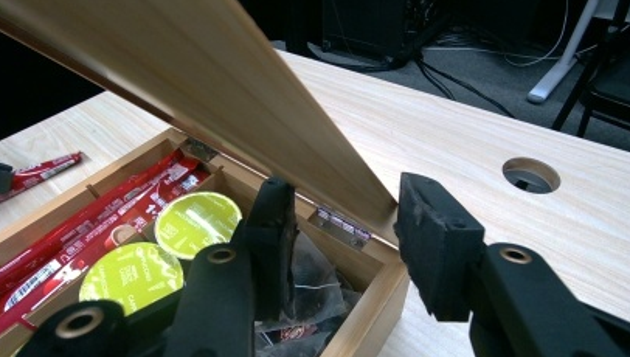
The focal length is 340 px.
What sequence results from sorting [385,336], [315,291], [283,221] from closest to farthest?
1. [283,221]
2. [315,291]
3. [385,336]

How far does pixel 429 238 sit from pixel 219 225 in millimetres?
162

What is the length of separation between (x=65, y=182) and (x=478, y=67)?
1861mm

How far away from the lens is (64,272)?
0.653 feet

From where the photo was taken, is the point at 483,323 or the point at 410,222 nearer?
the point at 483,323

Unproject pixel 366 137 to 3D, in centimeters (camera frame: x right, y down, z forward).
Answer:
(5.9, -4.7, 38.2)

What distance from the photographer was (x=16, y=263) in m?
0.213

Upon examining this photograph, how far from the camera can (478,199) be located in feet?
1.004

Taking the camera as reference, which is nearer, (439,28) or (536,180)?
(536,180)

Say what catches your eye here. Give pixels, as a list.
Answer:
- raised lid [222, 90]

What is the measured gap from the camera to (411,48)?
1720 mm

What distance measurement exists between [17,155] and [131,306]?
14.06 inches

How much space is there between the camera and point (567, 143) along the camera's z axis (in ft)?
1.152

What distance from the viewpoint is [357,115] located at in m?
0.413

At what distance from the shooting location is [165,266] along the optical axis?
19.8cm

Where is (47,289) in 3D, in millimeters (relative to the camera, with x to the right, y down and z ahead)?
(-153, 63, 193)

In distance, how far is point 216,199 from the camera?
0.228 meters

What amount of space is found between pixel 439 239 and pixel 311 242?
123 mm
